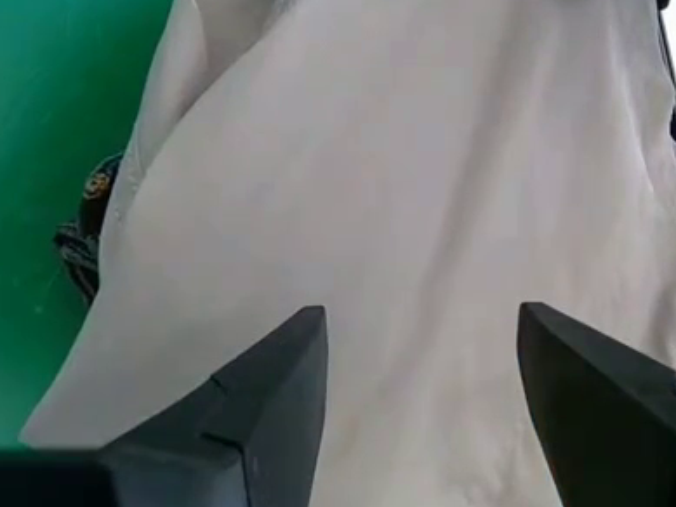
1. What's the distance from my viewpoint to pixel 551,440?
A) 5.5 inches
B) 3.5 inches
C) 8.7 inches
B
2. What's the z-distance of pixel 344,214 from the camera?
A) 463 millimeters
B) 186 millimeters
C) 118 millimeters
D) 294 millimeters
B
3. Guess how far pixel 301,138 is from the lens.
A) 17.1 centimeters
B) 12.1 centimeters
A
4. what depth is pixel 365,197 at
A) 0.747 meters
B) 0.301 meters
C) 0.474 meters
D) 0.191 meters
D
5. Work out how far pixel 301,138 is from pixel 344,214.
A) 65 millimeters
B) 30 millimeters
B
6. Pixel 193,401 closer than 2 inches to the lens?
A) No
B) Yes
A
